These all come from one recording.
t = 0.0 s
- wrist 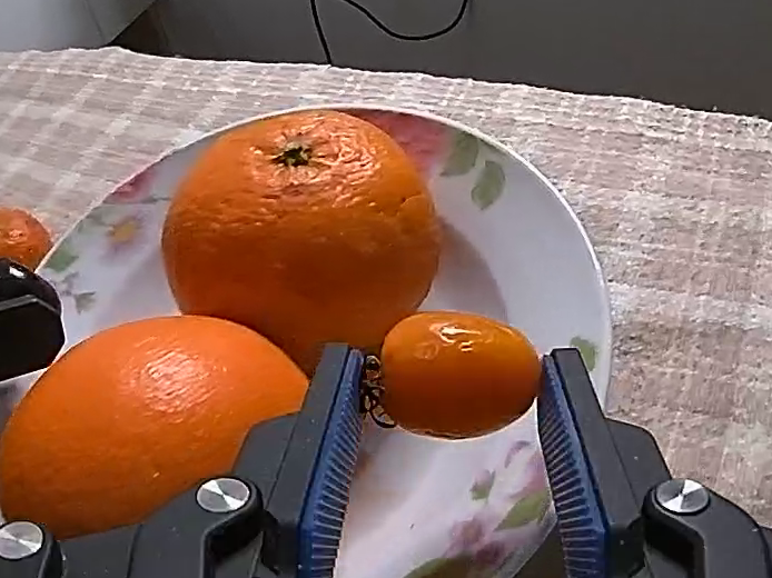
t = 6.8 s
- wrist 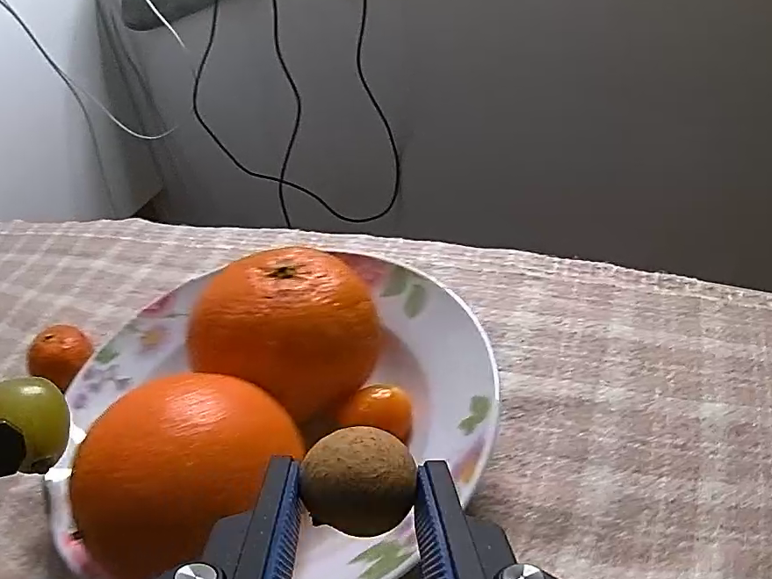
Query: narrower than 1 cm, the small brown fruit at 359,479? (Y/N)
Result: N
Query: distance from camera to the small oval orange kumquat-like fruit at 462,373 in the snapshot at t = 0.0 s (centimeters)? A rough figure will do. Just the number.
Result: 11
